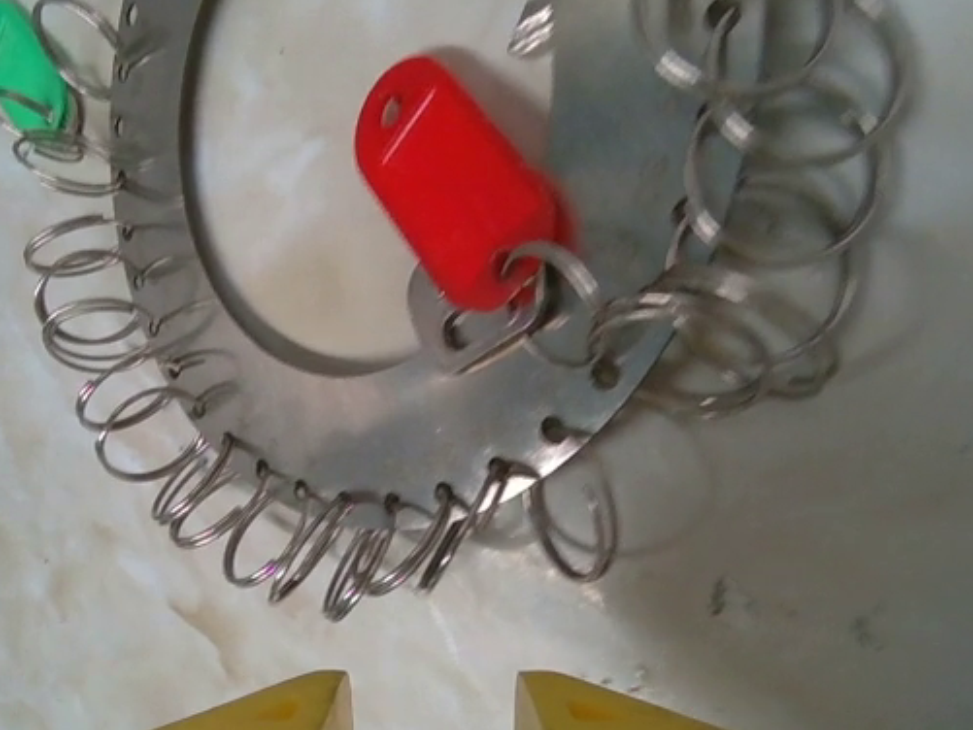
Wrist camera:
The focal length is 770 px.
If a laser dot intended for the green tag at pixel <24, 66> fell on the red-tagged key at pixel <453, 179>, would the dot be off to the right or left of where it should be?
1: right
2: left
1

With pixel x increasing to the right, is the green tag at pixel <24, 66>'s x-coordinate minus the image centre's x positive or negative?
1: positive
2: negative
2

